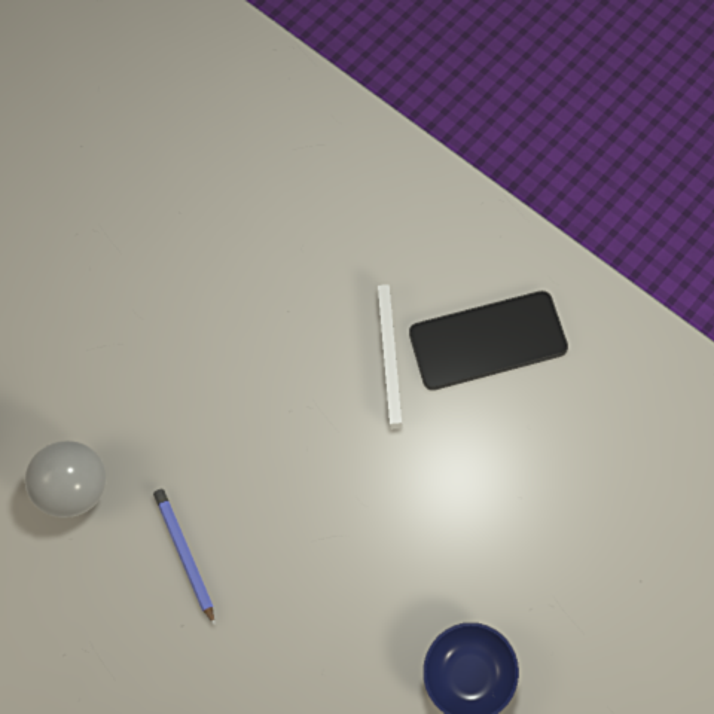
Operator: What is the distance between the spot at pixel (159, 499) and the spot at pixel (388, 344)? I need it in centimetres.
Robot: 24.8 cm
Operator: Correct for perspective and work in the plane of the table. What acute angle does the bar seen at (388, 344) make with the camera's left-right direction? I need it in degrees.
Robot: 86°
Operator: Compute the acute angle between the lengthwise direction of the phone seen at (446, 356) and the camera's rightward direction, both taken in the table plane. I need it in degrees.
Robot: 14°
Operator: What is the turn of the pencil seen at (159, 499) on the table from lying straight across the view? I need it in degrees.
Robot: 65°
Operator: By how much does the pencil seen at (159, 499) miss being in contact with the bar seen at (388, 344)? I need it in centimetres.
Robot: 20.6 cm
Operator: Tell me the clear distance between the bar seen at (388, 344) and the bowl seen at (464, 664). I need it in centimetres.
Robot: 18.6 cm
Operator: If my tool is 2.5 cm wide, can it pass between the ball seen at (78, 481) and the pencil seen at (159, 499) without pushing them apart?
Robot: yes
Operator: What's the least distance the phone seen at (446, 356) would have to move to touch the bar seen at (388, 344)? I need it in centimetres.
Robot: 1.4 cm
